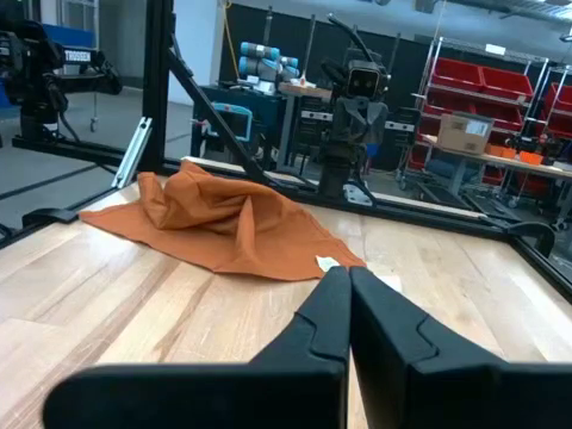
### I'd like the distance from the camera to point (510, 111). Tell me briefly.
Depth: 338 cm.

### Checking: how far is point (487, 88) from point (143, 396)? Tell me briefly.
Looks like 396 cm.

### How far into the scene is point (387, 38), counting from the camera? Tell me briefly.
Roughly 358 cm.

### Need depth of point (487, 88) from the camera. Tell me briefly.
335 cm.

